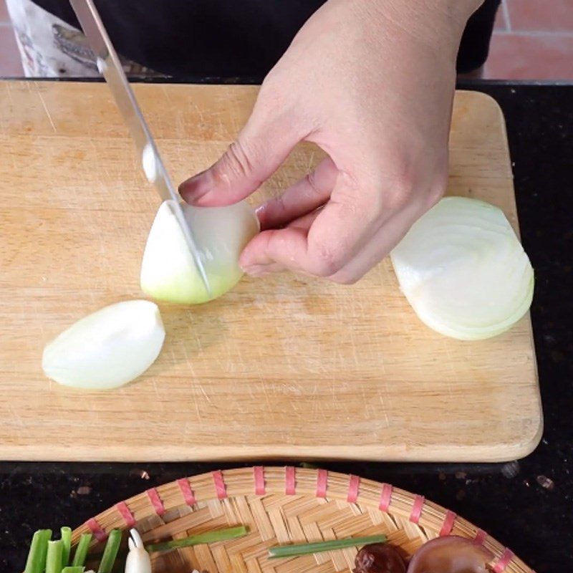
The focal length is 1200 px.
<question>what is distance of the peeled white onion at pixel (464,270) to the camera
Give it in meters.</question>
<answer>The peeled white onion at pixel (464,270) sits about 0.673 m away.</answer>
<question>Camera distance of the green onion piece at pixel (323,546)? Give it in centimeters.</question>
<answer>63.7 cm from the camera.</answer>
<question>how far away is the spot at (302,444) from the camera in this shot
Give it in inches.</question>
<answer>25.5 in or so.</answer>
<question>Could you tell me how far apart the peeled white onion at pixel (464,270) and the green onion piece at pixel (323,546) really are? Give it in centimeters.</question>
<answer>That's roughly 17.1 cm.</answer>
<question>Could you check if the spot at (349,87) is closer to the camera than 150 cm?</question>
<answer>Yes</answer>
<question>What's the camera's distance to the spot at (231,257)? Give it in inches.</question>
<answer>26.0 in, roughly.</answer>
